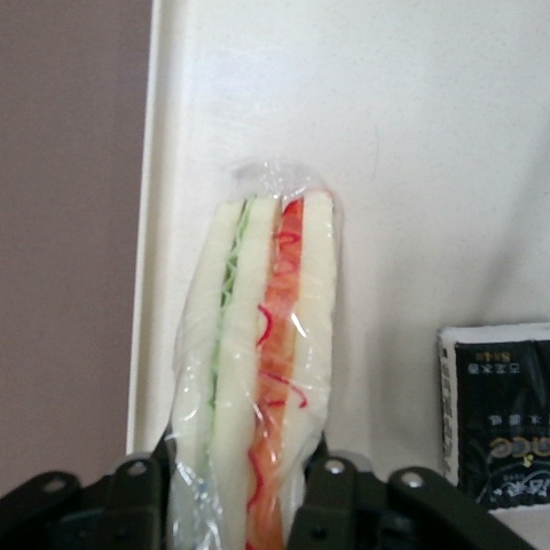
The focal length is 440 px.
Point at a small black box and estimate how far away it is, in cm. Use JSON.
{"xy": [519, 413], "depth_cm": 16.2}
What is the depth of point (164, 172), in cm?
18.9
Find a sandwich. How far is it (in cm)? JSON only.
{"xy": [256, 356], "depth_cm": 12.9}
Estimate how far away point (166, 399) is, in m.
0.206
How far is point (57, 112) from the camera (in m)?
0.191
